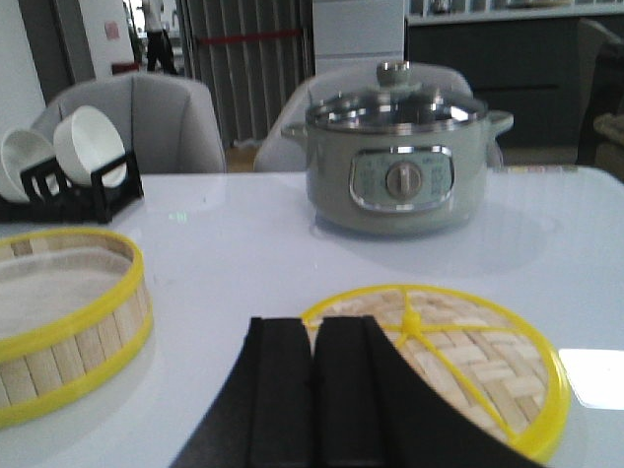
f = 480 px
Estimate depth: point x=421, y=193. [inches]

22.1 in

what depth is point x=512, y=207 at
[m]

0.698 m

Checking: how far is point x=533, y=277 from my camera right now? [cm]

52.0 cm

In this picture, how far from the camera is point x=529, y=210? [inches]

26.9 in

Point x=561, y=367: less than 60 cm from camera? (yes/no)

yes

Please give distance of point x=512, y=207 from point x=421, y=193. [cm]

20.9 cm

